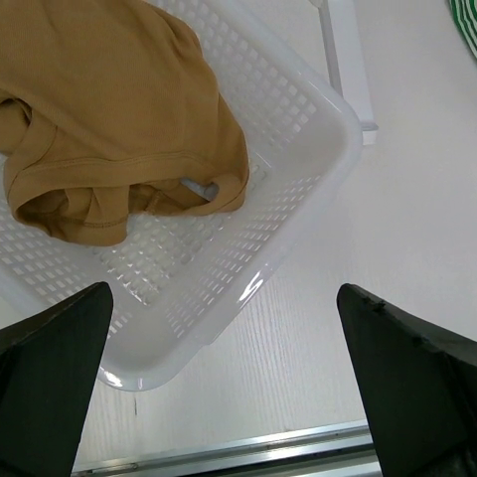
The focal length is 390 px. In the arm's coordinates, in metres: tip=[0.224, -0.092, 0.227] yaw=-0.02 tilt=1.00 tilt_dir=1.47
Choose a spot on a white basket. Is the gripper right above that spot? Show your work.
White basket: pixel (182, 275)
Going straight down, the gripper lands at: (205, 292)
Offset right in the image ≈ -0.017 m
Offset up in the image ≈ 0.015 m
Image right, in the arm's axes = (cos(yaw), sin(yaw)) = (cos(-0.02), sin(-0.02)) = (1.000, -0.020)
Image up, in the arm's axes = (-sin(yaw), cos(yaw)) = (0.020, 1.000)
Move = offset right × image right + offset up × image up = -0.017 × (1.000, -0.020) + 0.015 × (0.020, 1.000) = (-0.017, 0.015) m
Goal = tip + move = (0.224, -0.092) + (-0.017, 0.015) = (0.207, -0.077) m
Distance to move = √((-0.017)² + 0.015²) = 0.023 m
Lined up (within 0.02 m)? 0.023 ≥ 0.02, so no
